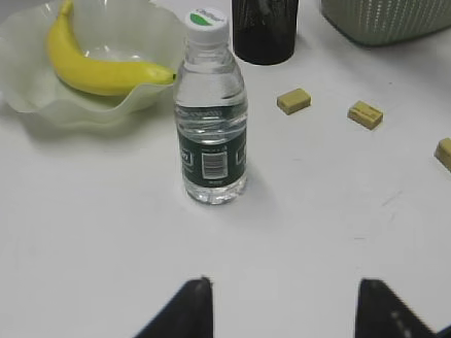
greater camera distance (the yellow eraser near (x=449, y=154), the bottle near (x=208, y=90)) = yellow eraser
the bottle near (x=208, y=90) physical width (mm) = 53
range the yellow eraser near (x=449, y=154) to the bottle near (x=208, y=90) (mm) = 252
